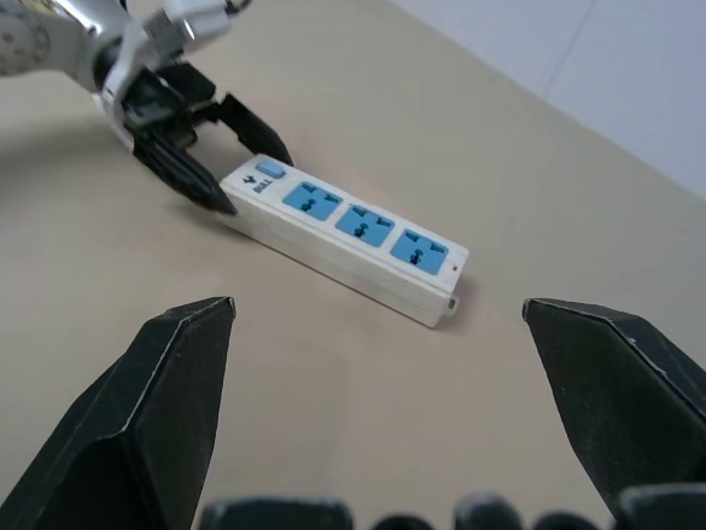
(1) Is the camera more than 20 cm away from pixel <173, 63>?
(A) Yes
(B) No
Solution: A
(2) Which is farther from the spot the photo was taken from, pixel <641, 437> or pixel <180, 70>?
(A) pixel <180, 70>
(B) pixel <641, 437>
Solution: A
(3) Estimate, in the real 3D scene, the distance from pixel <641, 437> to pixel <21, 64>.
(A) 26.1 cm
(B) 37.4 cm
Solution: B
